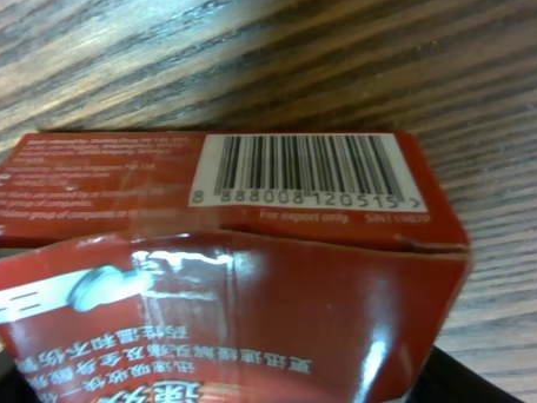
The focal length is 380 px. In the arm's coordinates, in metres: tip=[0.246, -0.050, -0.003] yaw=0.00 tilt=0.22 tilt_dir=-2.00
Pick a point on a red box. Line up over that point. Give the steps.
Red box: at (192, 266)
Going straight down, the gripper lands at: (221, 303)
Offset right in the image ≈ -0.001 m
Offset up in the image ≈ 0.046 m
Image right, in the arm's axes = (cos(yaw), sin(yaw)) = (cos(0.00), sin(0.00)) = (1.000, 0.000)
Image up, in the arm's axes = (-sin(yaw), cos(yaw)) = (0.000, 1.000)
Move = offset right × image right + offset up × image up = -0.001 × (1.000, 0.000) + 0.046 × (0.000, 1.000) = (-0.001, 0.046) m
Target = tip + move = (0.246, -0.050) + (-0.001, 0.046) = (0.245, -0.004) m
Distance to move = √((-0.001)² + 0.046²) = 0.046 m
Lined up to begin with (within 0.02 m)? 0.046 ≥ 0.02, so no
